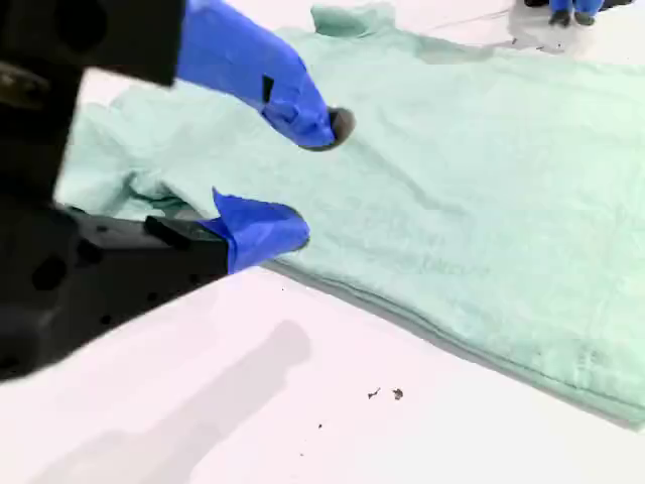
sensor-to-spot at pixel column 560, row 155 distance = 31.2 cm
farther from lens, the spot at pixel column 190, row 376 or the cloth at column 484, row 202 = the cloth at column 484, row 202
the cloth at column 484, row 202–the spot at pixel column 439, row 455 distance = 18.0 cm
